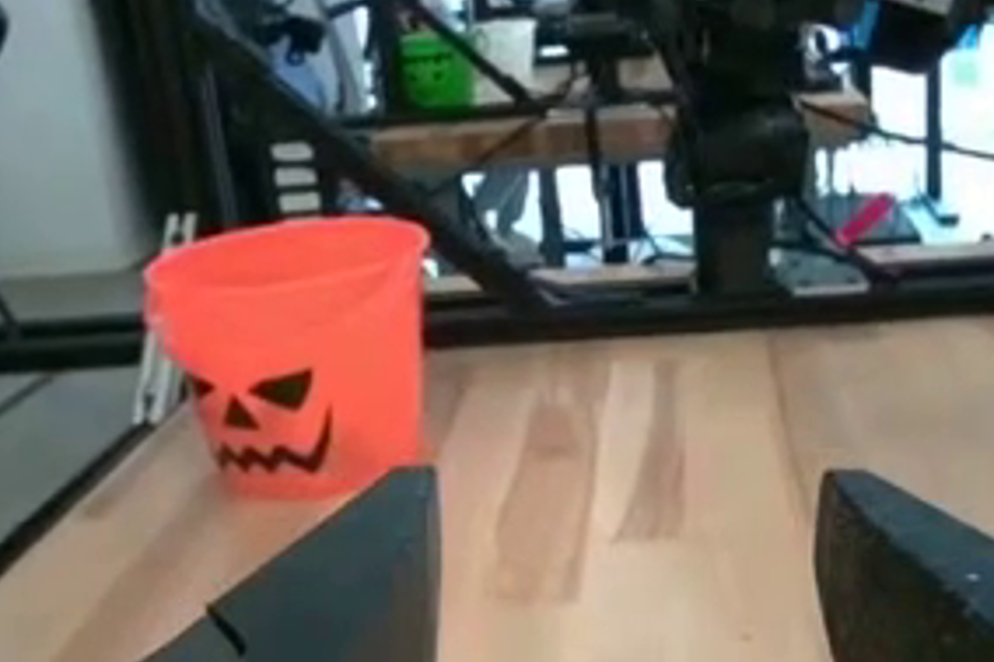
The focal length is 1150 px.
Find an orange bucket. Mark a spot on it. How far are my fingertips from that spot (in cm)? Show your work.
Where the fingertips would meet: at (661, 537), depth ~ 10.9 cm
Orange bucket: at (288, 299), depth ~ 53.3 cm
Ahead = object depth - fingertip depth = 53.3 - 10.9 = 42.4 cm
Right of the fingertips ~ -13.2 cm
Down from the fingertips ~ -3.9 cm
Distance = sqrt(ahead**2 + right**2 + down**2) = sqrt(42.4**2 + (-13.2)**2 + (-3.9)**2) = 44.6 cm
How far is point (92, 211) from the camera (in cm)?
423.0
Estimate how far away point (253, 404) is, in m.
0.56
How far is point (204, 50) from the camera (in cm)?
74.7
